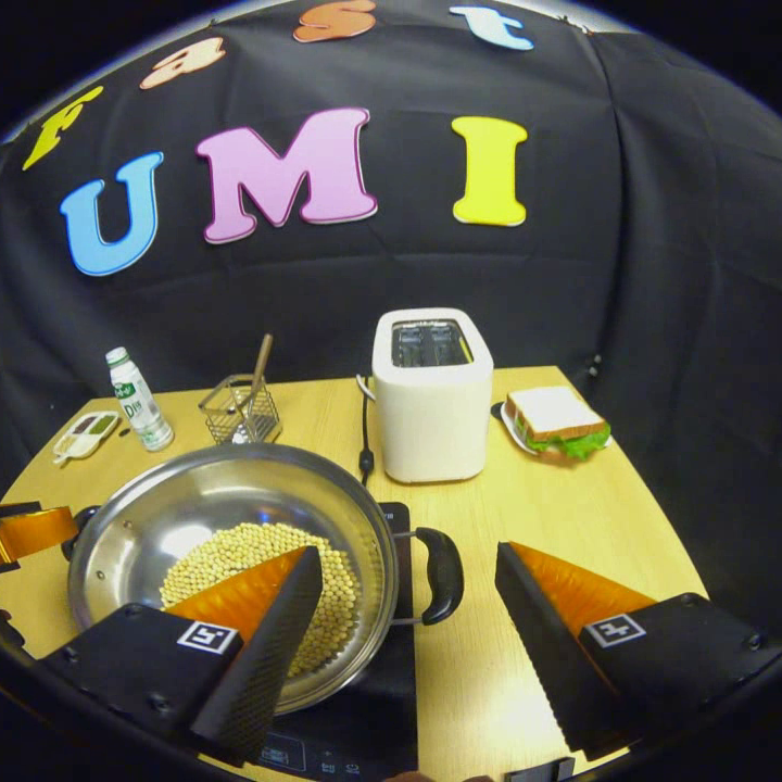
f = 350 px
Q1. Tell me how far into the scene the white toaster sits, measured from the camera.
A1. about 318 mm

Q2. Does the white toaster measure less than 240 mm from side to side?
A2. yes

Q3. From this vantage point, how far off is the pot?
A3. about 263 mm

